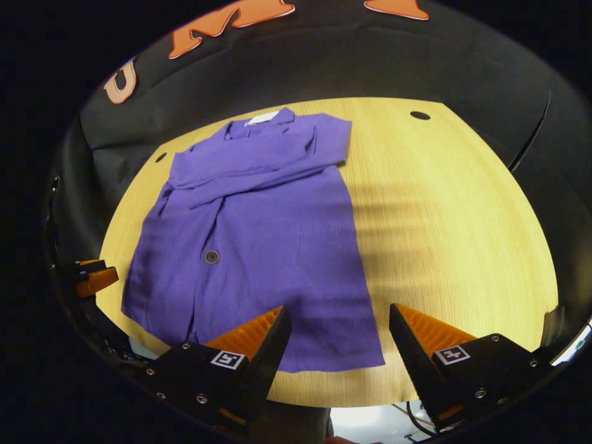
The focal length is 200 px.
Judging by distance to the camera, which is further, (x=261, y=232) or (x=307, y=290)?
(x=261, y=232)

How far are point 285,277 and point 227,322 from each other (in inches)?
3.78

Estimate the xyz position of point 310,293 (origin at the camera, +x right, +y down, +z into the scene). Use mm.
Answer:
(13, 86, 198)

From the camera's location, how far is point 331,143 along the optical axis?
1.123ft

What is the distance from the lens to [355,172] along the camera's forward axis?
0.969 feet

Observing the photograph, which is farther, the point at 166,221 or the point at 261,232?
the point at 166,221

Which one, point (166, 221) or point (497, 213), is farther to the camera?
point (166, 221)

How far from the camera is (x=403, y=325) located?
97 mm

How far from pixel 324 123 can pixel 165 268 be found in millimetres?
448

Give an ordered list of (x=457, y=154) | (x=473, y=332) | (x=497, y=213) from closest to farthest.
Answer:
(x=473, y=332) < (x=497, y=213) < (x=457, y=154)

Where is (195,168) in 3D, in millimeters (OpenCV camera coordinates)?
(-243, -140, 411)

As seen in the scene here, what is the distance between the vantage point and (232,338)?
0.320ft

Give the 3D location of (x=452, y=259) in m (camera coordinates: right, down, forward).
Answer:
(0.186, 0.052, 0.179)

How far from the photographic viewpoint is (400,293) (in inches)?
7.05

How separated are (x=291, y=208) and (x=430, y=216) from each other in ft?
0.626

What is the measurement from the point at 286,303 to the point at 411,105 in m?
0.636

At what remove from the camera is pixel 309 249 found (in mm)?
231

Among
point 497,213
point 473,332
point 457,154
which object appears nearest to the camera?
point 473,332

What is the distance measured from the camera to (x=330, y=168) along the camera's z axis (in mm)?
300

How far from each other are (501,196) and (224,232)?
0.457 meters

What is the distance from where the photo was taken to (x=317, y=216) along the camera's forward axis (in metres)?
0.256

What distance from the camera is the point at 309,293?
0.651 ft

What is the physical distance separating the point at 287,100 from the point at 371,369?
72.1 centimetres
